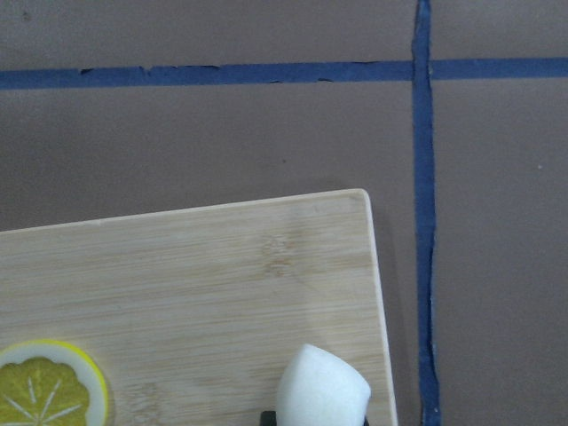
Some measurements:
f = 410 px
Query: From the camera, how far is the spot at <3, 237>?
[A] 18.1 centimeters [B] 35.4 centimeters [C] 69.3 centimeters [D] 135.5 centimeters
Result: A
Query: Check whether the distance from the camera to the spot at <414, 105> is below 50 centimeters.
[A] Yes [B] No
Result: A
Query: If you stretched a string from the spot at <3, 237> straight to the spot at <165, 71>, how long would it be?
[A] 10.5 centimeters [B] 7.1 centimeters
Result: A
Query: Work out how far the spot at <165, 71> is from the camera's viewpoint.
[A] 35.8 centimeters [B] 20.1 centimeters
Result: B
Query: Could you check if the spot at <154, 190> is closer to the camera than 40 centimeters?
[A] Yes [B] No
Result: A
